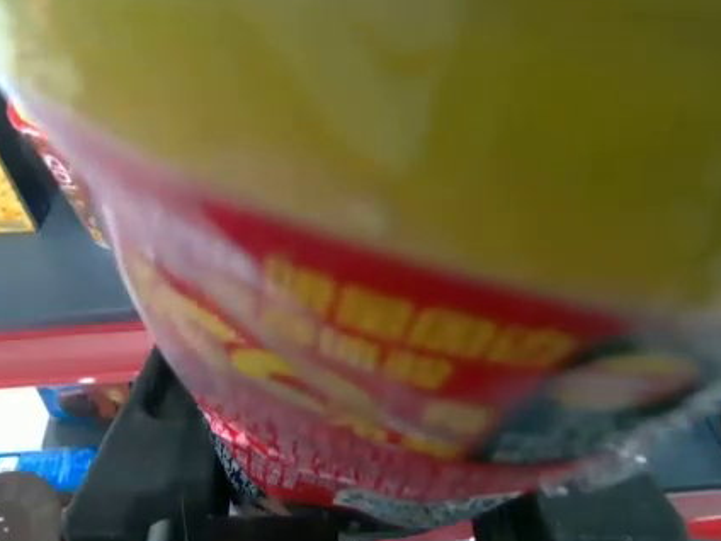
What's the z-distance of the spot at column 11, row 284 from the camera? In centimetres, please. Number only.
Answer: 34
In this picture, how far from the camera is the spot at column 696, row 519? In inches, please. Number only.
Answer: 29
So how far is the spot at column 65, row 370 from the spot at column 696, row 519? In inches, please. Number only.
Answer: 30
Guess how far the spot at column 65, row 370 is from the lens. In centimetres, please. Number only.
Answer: 34
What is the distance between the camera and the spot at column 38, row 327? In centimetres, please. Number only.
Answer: 32
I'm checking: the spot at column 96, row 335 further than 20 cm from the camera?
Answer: Yes
